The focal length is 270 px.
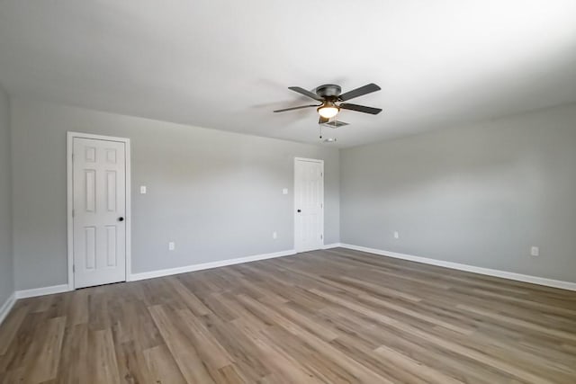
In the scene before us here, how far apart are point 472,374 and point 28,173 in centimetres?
508

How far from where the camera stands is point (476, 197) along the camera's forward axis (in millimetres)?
4504

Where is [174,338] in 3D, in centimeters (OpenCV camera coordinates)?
(-100, 129, 241)

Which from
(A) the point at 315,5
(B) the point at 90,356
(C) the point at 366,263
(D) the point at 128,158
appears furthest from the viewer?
(C) the point at 366,263

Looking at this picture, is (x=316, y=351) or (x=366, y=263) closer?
(x=316, y=351)

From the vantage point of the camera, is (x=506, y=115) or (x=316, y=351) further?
(x=506, y=115)

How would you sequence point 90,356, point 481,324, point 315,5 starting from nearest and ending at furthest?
point 315,5 < point 90,356 < point 481,324

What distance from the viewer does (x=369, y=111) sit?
304cm

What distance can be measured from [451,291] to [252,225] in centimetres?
344

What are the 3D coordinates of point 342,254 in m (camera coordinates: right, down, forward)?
(1.18, 1.35, 5.96)

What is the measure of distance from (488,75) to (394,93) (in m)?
0.90

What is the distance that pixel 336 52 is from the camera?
2.35m

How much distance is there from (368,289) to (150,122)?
409cm

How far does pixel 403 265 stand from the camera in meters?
4.95

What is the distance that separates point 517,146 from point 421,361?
3724 mm

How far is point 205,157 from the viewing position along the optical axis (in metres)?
4.84

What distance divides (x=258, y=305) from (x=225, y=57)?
103 inches

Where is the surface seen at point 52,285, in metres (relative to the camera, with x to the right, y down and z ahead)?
(-3.09, 1.23, 3.60)

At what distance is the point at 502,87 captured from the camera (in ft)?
10.1

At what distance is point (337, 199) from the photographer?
6.87 metres

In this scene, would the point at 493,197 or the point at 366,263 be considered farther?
the point at 366,263

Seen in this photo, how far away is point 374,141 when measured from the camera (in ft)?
19.5

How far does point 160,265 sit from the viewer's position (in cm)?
438
